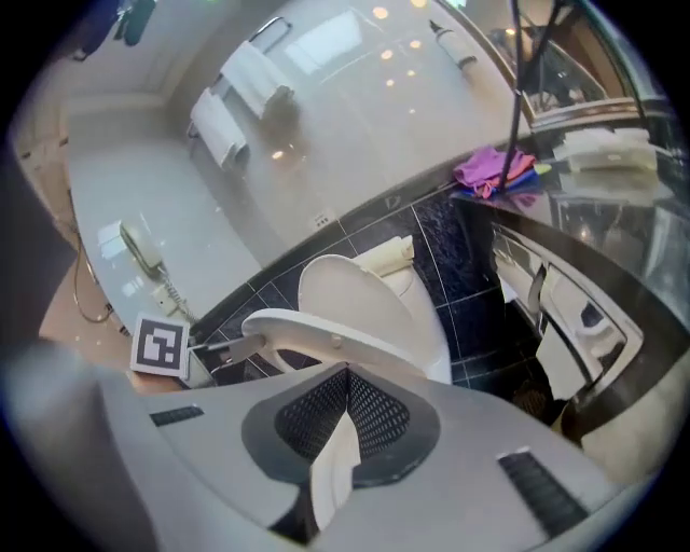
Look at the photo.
viewer distance to the spot at pixel <261, 237> (cm): 64.4
sensor-to-spot at pixel <267, 259> distance (cm): 69.7
real distance the spot at pixel <267, 259> to the spot at pixel <205, 370> (cm): 61.8
